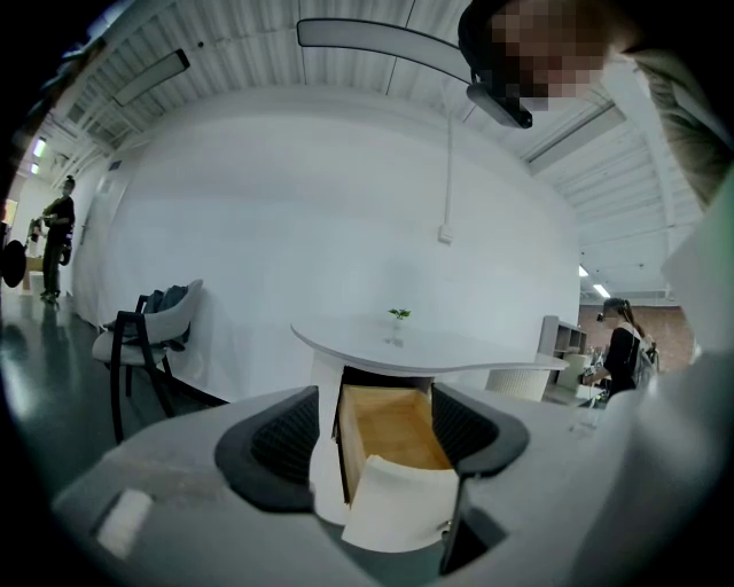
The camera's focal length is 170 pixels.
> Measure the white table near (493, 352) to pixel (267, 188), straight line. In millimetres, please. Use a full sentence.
The Euclidean distance from the white table near (493, 352) to pixel (267, 188) measures 1759 millimetres.
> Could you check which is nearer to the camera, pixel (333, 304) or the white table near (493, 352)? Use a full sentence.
In the comparison between pixel (333, 304) and the white table near (493, 352), the closer to the camera is pixel (333, 304).
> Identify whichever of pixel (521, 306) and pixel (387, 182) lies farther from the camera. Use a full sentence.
Of pixel (521, 306) and pixel (387, 182), the camera is farther from pixel (521, 306).
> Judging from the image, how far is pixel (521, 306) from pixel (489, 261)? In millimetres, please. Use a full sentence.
The 3D distance between pixel (521, 306) and pixel (489, 261) comes to 455 millimetres.
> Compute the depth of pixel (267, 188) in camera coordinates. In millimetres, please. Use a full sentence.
Pixel (267, 188) lies at roughly 818 millimetres from the camera.
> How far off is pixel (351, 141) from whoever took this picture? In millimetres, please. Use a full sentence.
The image puts pixel (351, 141) at a depth of 879 millimetres.
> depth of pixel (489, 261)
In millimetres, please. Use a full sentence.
The camera sees pixel (489, 261) at a depth of 999 millimetres.
